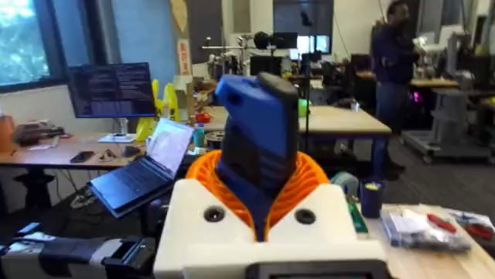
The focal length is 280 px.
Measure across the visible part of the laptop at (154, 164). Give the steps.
True size ≈ 42.1 cm
Opposite edges: (106, 207), (193, 130)
Size in the image = √((193 − 106)² + (207 − 130)²) = 116 px
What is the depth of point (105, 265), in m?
0.41
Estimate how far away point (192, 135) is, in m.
1.16
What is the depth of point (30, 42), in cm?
247.5
